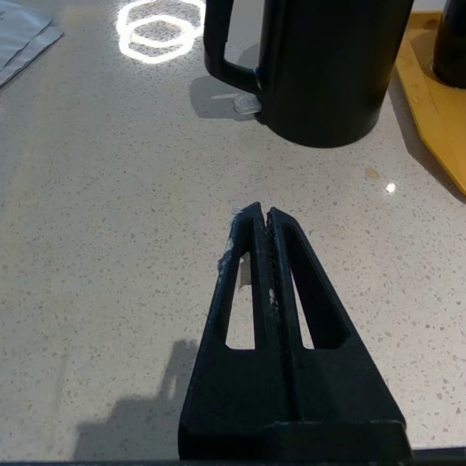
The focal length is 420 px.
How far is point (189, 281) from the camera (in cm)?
35.0
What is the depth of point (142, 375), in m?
0.312
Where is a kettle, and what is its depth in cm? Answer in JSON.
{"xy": [330, 39], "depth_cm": 33.9}
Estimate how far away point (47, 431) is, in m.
0.294
